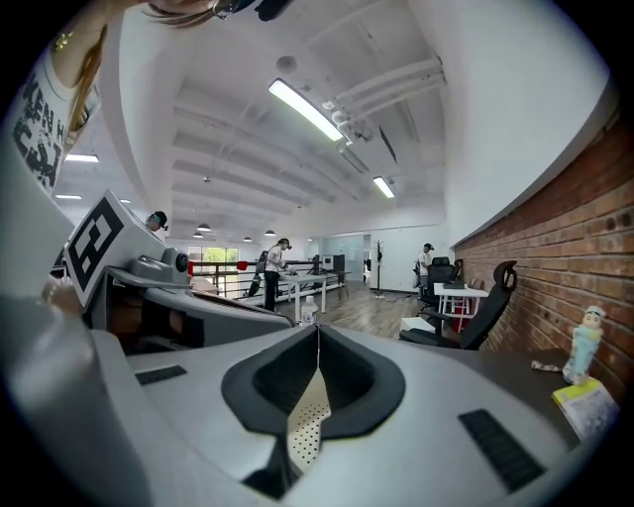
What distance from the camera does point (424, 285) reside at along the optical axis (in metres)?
2.471

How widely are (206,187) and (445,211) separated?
771.2 cm

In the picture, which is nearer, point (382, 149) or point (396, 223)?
point (382, 149)

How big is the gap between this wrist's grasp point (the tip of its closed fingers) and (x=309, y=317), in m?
0.556

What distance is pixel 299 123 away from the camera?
7.087ft

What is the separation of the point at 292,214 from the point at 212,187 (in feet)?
12.278

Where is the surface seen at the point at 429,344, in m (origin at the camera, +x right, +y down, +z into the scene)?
(0.607, 0.507, 0.638)

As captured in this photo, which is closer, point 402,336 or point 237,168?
point 402,336

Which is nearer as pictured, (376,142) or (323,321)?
(376,142)

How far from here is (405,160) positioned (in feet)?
8.820

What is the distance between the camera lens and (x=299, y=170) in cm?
402.2

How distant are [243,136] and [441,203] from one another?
5306 mm

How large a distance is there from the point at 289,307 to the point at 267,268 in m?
1.302

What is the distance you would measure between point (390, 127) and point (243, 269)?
385.9cm

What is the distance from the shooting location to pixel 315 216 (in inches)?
260.29

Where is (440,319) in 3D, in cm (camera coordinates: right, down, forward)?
(104.1, 57.7, 101.8)

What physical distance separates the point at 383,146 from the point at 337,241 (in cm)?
431.5

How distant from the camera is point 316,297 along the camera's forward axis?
431.5cm

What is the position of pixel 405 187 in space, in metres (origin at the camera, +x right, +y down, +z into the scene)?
(2.549, -1.921, 3.866)

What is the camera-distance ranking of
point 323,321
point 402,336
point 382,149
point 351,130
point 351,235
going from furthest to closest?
point 351,235
point 323,321
point 382,149
point 351,130
point 402,336

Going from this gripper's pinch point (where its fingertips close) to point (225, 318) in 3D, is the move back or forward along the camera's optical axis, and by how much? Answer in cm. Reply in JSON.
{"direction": "back", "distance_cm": 3.0}

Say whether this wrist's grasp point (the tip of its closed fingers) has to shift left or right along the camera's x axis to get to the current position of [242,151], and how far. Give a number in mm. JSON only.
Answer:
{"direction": "left", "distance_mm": 1847}

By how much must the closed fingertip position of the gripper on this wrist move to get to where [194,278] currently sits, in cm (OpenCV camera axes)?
(-201.1, 37.3, 188.5)

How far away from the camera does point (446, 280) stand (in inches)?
89.84

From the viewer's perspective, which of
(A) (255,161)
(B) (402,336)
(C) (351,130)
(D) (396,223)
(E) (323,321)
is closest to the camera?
(B) (402,336)

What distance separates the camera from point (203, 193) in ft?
14.221

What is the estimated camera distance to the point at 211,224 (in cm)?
590.3
